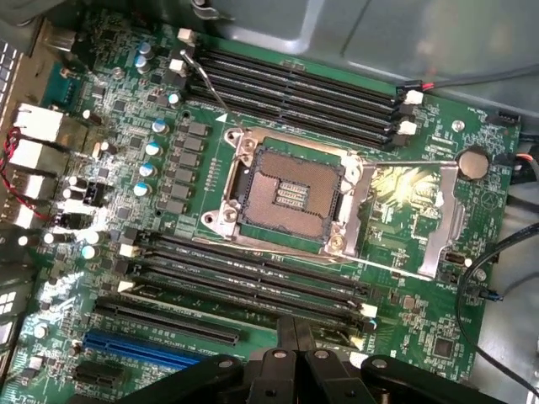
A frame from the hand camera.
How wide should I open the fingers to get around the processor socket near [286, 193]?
2 inches
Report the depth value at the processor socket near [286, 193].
8 inches
